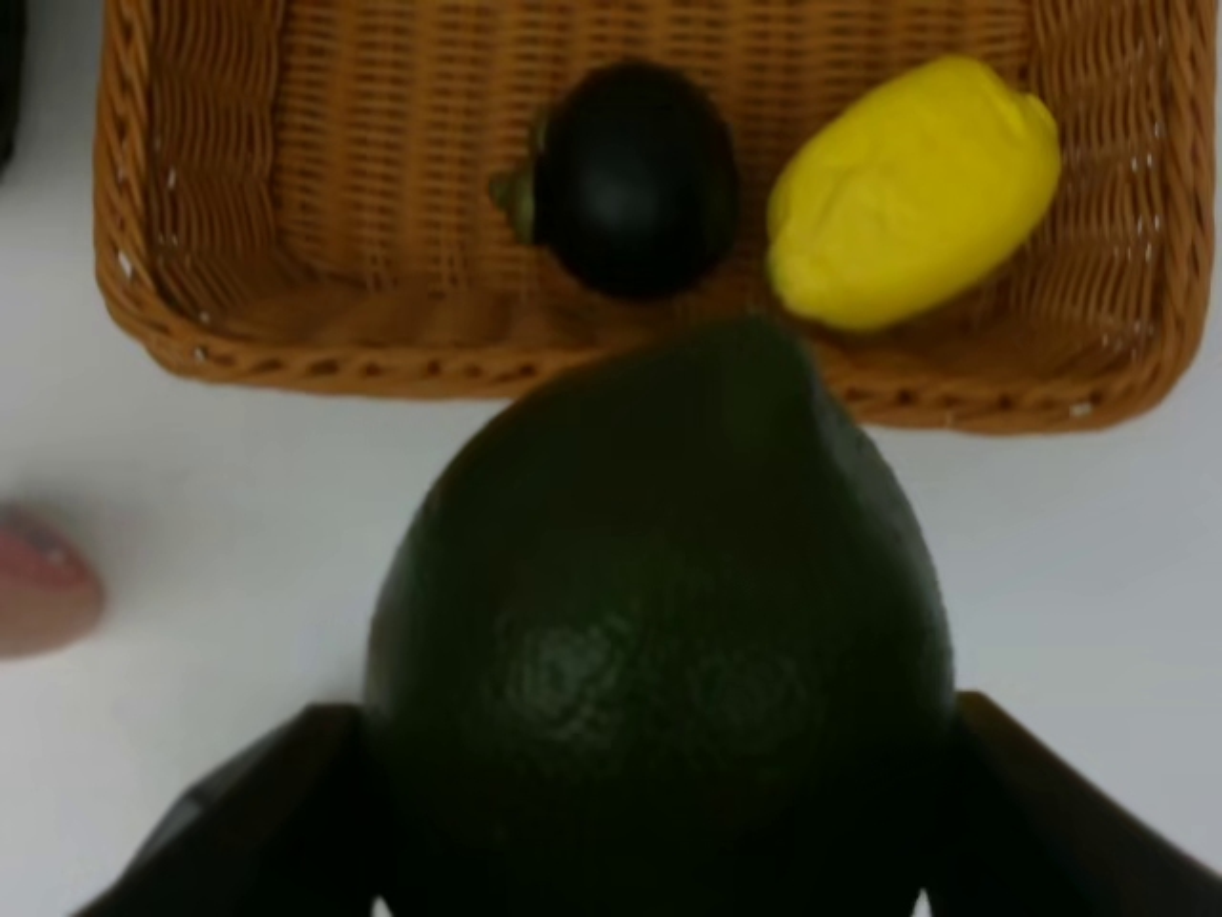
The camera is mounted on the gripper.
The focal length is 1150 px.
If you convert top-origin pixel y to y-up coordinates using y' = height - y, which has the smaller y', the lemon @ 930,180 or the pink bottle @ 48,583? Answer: The pink bottle
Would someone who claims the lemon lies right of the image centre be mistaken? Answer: No
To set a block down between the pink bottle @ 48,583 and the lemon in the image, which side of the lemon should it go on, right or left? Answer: Left
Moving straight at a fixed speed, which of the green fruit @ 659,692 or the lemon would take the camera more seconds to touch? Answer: The lemon
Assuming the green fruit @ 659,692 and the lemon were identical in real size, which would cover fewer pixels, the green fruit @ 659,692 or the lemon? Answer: The lemon
